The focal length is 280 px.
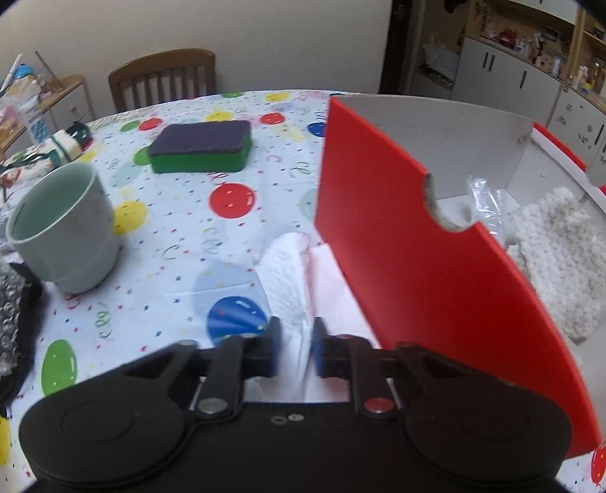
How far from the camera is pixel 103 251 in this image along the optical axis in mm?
162

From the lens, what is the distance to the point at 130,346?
147 millimetres

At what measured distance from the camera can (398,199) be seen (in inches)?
4.40

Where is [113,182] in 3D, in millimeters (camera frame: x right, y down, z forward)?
(-202, -83, 254)

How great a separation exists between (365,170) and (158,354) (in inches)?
4.69

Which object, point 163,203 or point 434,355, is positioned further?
point 163,203

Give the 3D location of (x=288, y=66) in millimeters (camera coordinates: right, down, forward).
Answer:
(-35, -750, 919)

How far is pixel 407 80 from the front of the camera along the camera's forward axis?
229.2 cm

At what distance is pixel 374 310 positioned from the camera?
155mm

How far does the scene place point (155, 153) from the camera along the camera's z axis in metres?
0.24

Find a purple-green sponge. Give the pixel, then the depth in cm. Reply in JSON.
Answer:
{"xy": [201, 146], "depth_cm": 24.7}

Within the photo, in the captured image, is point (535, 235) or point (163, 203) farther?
point (163, 203)

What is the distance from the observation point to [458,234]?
8.4 centimetres

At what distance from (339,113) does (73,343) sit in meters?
0.22

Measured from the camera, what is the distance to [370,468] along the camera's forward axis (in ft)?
0.14

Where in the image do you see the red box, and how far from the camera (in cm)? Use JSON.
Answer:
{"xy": [436, 273], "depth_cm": 10.0}

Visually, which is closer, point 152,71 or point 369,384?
point 369,384

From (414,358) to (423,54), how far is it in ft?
9.95

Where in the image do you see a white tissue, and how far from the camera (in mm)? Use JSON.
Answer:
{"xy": [288, 273], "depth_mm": 159}

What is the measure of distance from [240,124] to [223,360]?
0.26m

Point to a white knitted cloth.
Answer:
[561, 258]
